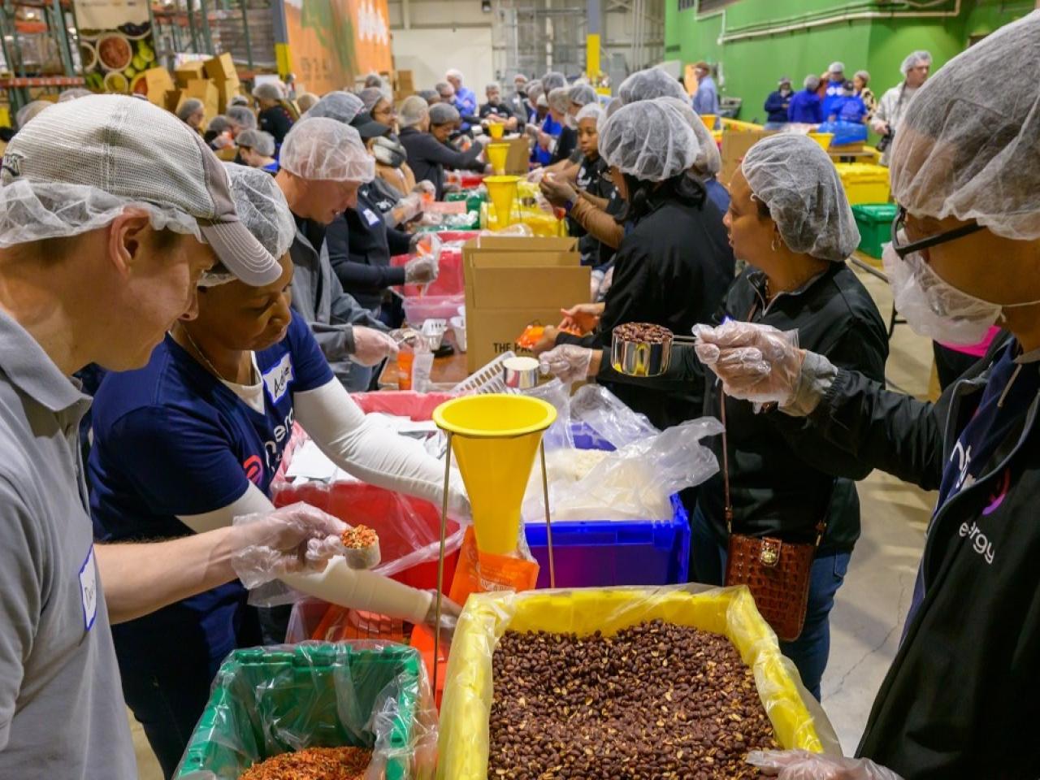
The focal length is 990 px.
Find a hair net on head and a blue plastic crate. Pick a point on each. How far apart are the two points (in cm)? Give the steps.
Hair net on head: at (802, 196), depth: about 206.0 cm
Blue plastic crate: at (615, 550), depth: about 202.8 cm
Gap across the image: about 82.8 cm
Depth gap = 206.0 - 202.8 = 3.2 cm
Total distance = sqrt(gap across the image^2 + depth gap^2) = sqrt(82.8^2 + 3.2^2) = 82.9 cm
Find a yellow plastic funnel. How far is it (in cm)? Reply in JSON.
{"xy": [496, 457], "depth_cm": 160.8}
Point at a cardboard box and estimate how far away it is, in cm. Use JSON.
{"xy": [517, 290], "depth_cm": 317.6}
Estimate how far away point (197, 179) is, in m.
1.365
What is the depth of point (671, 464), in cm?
211.9
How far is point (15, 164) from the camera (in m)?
1.295
